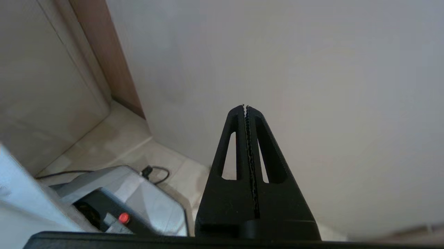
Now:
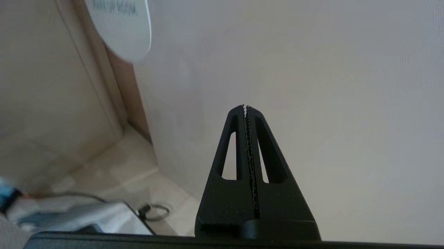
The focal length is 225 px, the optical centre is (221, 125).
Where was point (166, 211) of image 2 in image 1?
[167, 173]
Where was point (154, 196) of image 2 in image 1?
[151, 162]
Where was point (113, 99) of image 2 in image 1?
[95, 74]
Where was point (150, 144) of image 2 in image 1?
[139, 116]
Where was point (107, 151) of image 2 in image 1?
[97, 128]
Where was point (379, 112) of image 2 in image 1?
[349, 23]
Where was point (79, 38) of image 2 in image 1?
[49, 9]
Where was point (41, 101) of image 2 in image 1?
[22, 80]
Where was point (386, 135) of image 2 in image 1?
[356, 45]
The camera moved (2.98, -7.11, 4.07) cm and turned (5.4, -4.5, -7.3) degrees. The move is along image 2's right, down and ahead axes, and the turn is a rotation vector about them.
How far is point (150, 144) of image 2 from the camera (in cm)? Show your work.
In image 1: (139, 116)
Lens distortion: small
Corrected for the turn = (139, 116) rotated by (-5.4, 4.5, 7.3) degrees = (159, 128)
Parallax in y = 128 - 144 = -16 px
Pixels from centre = 128 - 125 = 3 px
Depth = (focal length * move down - pixels from centre * move ahead) / parallax = (225 * (-7.11) - 3 * 4.07) / (-16) = (-1599.75 - 12.21) / (-16) = -1611.96 / (-16) = 100.7 cm
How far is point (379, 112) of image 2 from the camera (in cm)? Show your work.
In image 1: (349, 23)
Lens distortion: small
Corrected for the turn = (349, 23) rotated by (-5.4, 4.5, 7.3) degrees = (380, 61)
Parallax in y = 61 - 112 = -51 px
Pixels from centre = 61 - 125 = -64 px
Depth = (focal length * move down - pixels from centre * move ahead) / parallax = (225 * (-7.11) - (-64) * 4.07) / (-51) = (-1599.75 - (-260.48)) / (-51) = -1339.27 / (-51) = 26.3 cm
